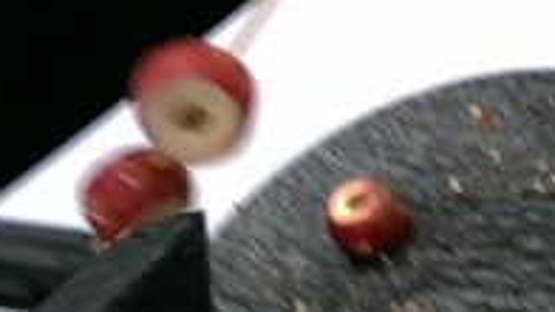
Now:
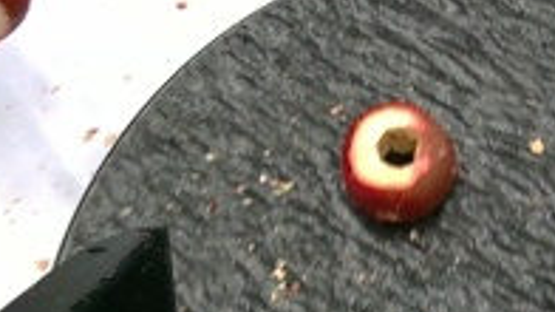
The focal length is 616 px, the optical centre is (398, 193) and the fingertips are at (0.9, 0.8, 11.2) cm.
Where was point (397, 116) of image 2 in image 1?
[356, 185]
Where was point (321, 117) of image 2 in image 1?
[320, 217]
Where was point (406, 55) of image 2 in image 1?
[367, 171]
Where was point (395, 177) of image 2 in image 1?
[357, 214]
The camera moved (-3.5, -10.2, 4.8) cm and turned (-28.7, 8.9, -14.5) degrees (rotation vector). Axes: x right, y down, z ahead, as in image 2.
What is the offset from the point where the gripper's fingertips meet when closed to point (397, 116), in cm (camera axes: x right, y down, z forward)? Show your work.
Match in image 1: (356, 185)
Lens distortion: small
Corrected for the turn = (356, 185) rotated by (28.7, -8.9, 14.5) degrees = (291, -183)
Parallax in y = -183 − 116 = -299 px
Pixels from centre = -183 − 193 = -376 px
Depth = (focal length × move down − pixels from centre × move ahead) / parallax = (616 × (-10.2) − (-376) × 4.8) / (-299) = (-6283.2 − (-1804.8)) / (-299) = -4478.4 / (-299) = 15.0 cm
Right of the camera = (x − centre x) × depth / focal length = (397 − 398) × 15.0 / 616 = 0.0 cm
Down from the camera = (y − centre y) × depth / focal length = (116 − 193) × 15.0 / 616 = -1.9 cm
From the fingertips = (right, down, depth) − fingertips = (0.0, -1.9, 15.0) − (0.9, 0.8, 11.2) = (-0.9, -2.7, 3.8) cm
If I closed now, would that point be between the fingertips? no
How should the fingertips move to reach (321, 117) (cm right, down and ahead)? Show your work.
Match in image 1: (320, 217)
Lens distortion: small
Corrected for the turn = (320, 217) rotated by (28.7, -8.9, 14.5) degrees = (242, -155)
Parallax in y = -155 − 117 = -272 px
Pixels from centre = -155 − 193 = -348 px
Depth = (focal length × move down − pixels from centre × move ahead) / parallax = (616 × (-10.2) − (-348) × 4.8) / (-272) = (-6283.2 − (-1670.4)) / (-272) = -4612.8 / (-272) = 17.0 cm
Right of the camera = (x − centre x) × depth / focal length = (321 − 398) × 17.0 / 616 = -2.1 cm
Down from the camera = (y − centre y) × depth / focal length = (117 − 193) × 17.0 / 616 = -2.1 cm
From the fingertips = (right, down, depth) − fingertips = (-2.1, -2.1, 17.0) − (0.9, 0.8, 11.2) = (-3.0, -2.9, 5.8) cm
If I closed now, would that point be between the fingertips? no
